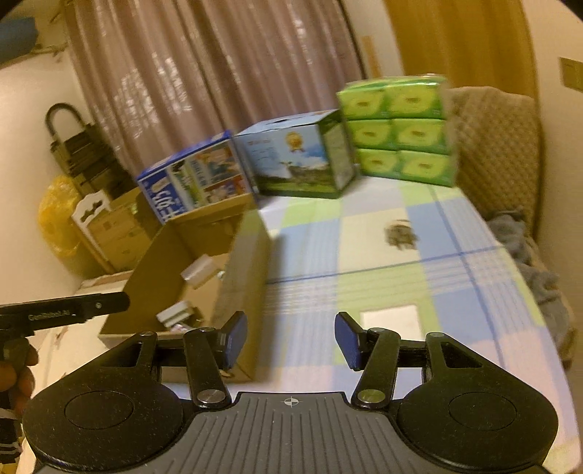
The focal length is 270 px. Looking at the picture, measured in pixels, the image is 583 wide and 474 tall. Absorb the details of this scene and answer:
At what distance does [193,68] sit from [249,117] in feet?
1.599

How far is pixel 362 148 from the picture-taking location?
2.165ft

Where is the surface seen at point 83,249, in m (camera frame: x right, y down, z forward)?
(-1.273, -0.019, 1.334)

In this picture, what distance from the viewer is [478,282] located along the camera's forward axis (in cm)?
34.8

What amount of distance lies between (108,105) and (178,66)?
67.4cm

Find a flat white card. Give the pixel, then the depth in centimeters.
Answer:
(390, 317), 36.7 centimeters

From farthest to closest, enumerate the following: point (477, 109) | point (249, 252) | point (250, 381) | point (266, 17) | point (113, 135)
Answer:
point (113, 135)
point (266, 17)
point (477, 109)
point (249, 252)
point (250, 381)

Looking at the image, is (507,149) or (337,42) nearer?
(507,149)

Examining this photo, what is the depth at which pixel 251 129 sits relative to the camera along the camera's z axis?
704 mm

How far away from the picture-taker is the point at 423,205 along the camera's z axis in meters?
0.538

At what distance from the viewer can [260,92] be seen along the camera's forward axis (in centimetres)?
142.2

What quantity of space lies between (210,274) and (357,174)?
1.570 feet

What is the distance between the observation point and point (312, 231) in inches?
23.24

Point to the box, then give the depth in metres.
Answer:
(241, 277), 0.397 metres

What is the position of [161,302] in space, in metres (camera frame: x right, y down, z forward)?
(-0.256, 0.100, 0.498)

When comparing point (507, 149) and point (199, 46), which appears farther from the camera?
point (199, 46)

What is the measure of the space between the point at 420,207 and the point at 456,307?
0.272 m

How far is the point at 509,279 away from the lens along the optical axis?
1.069 feet

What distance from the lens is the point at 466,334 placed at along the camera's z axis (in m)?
0.296
